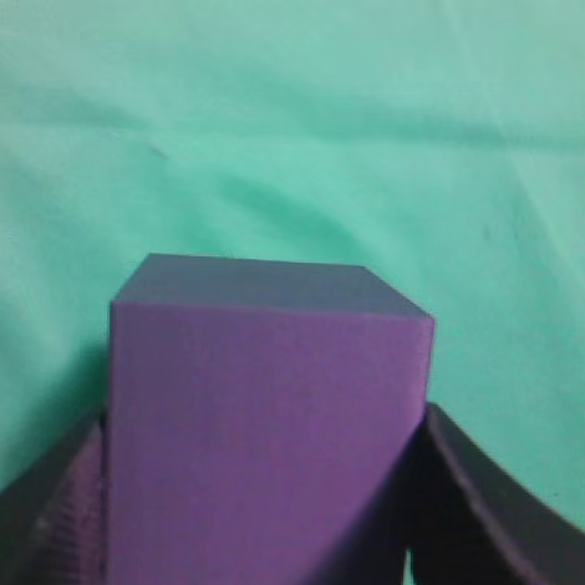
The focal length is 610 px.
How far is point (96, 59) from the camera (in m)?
0.191
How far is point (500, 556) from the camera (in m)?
0.075
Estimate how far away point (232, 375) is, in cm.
10.4
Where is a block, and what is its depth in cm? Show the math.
Position in the image: (268, 385)
Edge pixels: (108, 424), (411, 435)
Size in pixels = √((411 − 108)² + (435 − 424)²) = 303 px
True size ≈ 5.3 cm
Depth = focal length × true size ÷ size in pixels = 610 × 5.3 ÷ 303 = 10.7 cm
